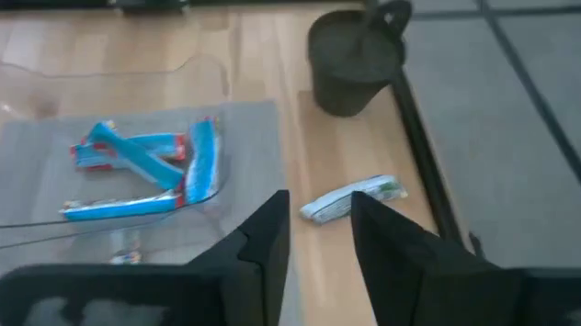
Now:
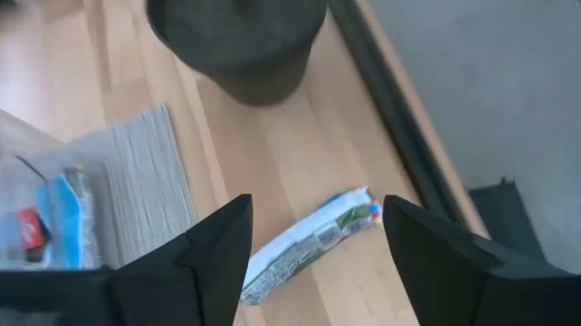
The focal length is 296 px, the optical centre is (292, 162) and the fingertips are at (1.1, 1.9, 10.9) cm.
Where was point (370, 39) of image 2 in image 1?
[412, 101]
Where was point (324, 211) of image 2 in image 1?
[370, 181]
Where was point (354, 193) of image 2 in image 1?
[388, 176]
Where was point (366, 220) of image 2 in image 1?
[395, 192]
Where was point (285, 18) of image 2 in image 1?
[377, 69]
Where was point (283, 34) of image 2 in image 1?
[374, 75]
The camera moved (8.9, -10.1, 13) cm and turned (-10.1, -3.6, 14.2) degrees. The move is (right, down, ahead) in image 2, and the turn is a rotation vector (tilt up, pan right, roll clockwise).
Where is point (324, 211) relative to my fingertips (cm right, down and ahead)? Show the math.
In image 1: (370, 181)
Lens distortion: small
Without the rotation = (370, 181) rotated by (10.1, 3.6, -14.2) degrees = (387, 106)
Parallax in y = 106 − 211 = -105 px
Pixels from centre = 106 − 162 = -56 px
Depth = (focal length × move down − pixels from centre × move ahead) ÷ parallax = (296 × (-10.1) − (-56) × 13) ÷ (-105) = (-2989.6 − (-728)) ÷ (-105) = -2261.6 ÷ (-105) = 21.5 cm
Right of the camera = (x − centre x) × depth ÷ focal length = (324 − 292) × 21.5 ÷ 296 = 2.3 cm
Down from the camera = (y − centre y) × depth ÷ focal length = (211 − 162) × 21.5 ÷ 296 = 3.6 cm
From the fingertips = (right, down, depth) − fingertips = (2.3, 3.6, 21.5) − (1.1, 1.9, 10.9) = (1.2, 1.7, 10.6) cm
Between the fingers? no
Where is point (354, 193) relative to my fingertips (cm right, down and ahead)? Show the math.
In image 1: (388, 176)
Lens distortion: small
Without the rotation = (388, 176) rotated by (10.1, 3.6, -14.2) degrees = (404, 96)
Parallax in y = 96 − 193 = -97 px
Pixels from centre = 96 − 162 = -66 px
Depth = (focal length × move down − pixels from centre × move ahead) ÷ parallax = (296 × (-10.1) − (-66) × 13) ÷ (-97) = (-2989.6 − (-858)) ÷ (-97) = -2131.6 ÷ (-97) = 22.0 cm
Right of the camera = (x − centre x) × depth ÷ focal length = (354 − 292) × 22.0 ÷ 296 = 4.6 cm
Down from the camera = (y − centre y) × depth ÷ focal length = (193 − 162) × 22.0 ÷ 296 = 2.3 cm
From the fingertips = (right, down, depth) − fingertips = (4.6, 2.3, 22.0) − (1.1, 1.9, 10.9) = (3.5, 0.4, 11.1) cm
Between the fingers? no
